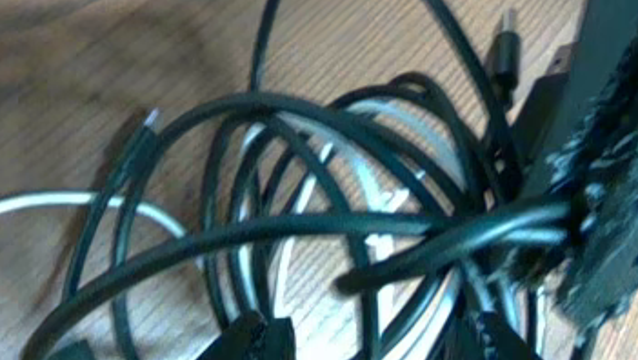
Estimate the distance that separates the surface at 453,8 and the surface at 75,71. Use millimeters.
185 mm
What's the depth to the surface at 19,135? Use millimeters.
212 mm
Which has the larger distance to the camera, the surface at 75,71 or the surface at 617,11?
The surface at 75,71
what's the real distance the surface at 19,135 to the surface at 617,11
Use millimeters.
194 mm
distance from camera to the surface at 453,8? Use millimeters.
300 mm
